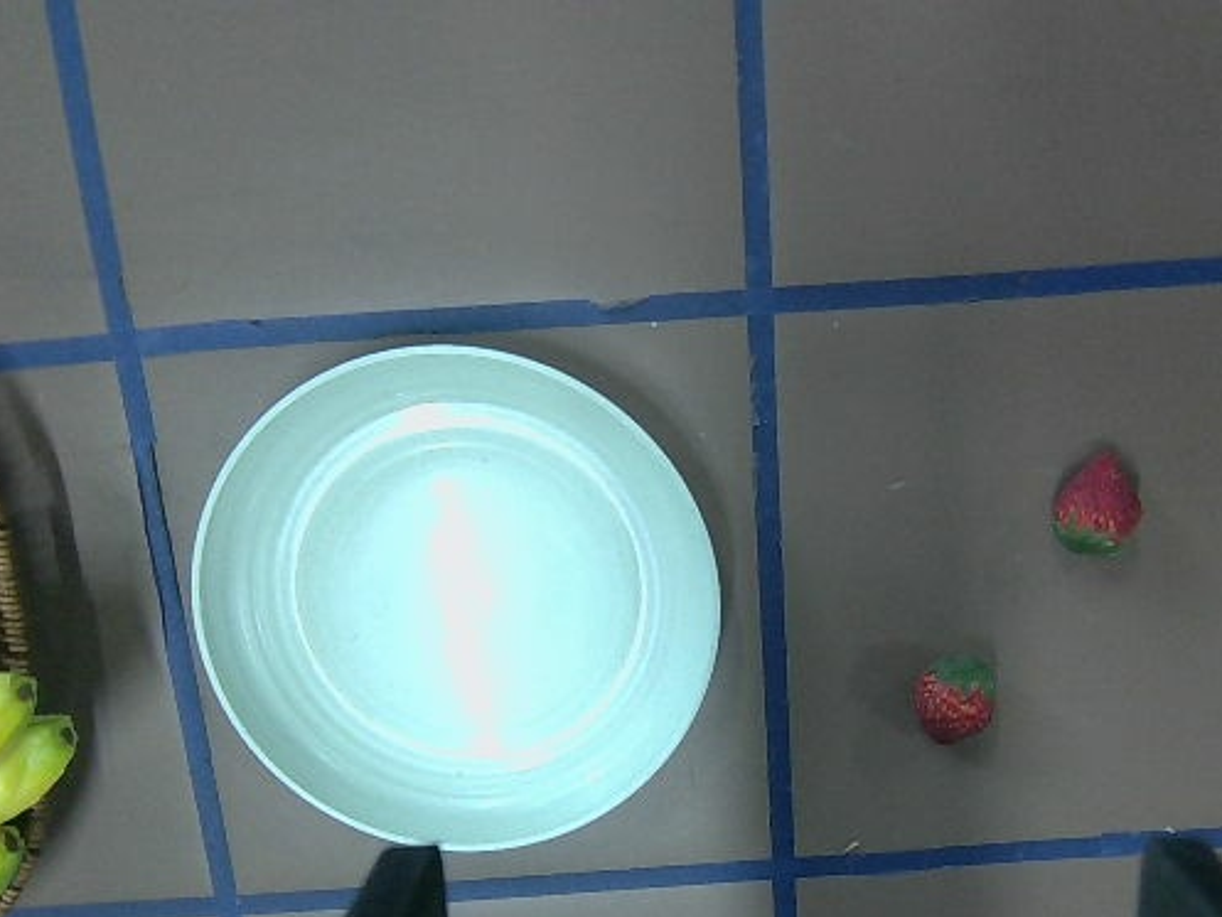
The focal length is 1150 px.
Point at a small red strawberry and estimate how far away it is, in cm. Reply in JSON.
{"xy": [952, 694], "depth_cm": 44.9}
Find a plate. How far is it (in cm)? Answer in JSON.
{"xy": [456, 591], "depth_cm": 45.0}
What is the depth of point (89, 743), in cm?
47.0
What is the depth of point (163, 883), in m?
0.489
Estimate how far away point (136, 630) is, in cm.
45.8
